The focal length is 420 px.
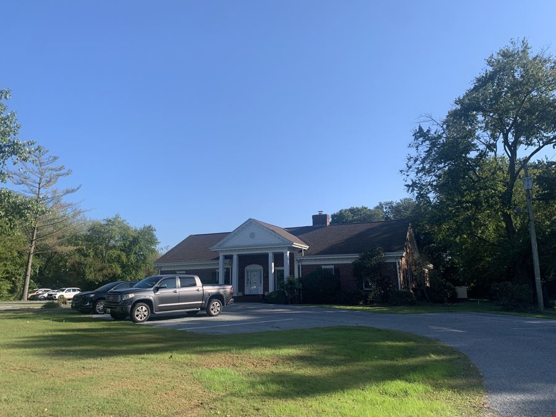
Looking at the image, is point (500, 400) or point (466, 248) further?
point (466, 248)

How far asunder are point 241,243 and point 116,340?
22.1 meters

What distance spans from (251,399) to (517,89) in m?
29.5

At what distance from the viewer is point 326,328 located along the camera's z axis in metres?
13.2

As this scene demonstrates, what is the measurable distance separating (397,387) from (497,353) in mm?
4415

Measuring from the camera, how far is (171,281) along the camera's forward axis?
1689 cm

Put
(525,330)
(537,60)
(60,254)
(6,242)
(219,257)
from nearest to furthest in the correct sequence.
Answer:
(525,330), (537,60), (219,257), (6,242), (60,254)

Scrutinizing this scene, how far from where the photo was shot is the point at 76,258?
1928 inches

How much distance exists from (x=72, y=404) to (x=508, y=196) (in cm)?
2855

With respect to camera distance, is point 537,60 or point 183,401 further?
point 537,60

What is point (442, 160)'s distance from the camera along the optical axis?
29.1m

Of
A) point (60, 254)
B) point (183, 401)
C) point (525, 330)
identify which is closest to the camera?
point (183, 401)

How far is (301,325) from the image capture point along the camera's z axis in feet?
48.2

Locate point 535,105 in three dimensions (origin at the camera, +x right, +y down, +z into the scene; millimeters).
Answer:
(16872, -6709, 27422)

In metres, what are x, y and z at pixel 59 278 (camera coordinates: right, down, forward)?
(-31.13, 9.95, 59.75)

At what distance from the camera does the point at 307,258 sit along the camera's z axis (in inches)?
1265

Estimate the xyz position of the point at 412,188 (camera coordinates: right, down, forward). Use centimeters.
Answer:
(1011, -149, 3153)

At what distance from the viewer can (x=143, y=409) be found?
493 centimetres

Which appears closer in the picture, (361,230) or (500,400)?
(500,400)

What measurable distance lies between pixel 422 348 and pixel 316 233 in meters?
26.9

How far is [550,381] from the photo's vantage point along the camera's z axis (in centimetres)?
689

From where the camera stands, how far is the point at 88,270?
153ft

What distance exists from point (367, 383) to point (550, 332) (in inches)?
408
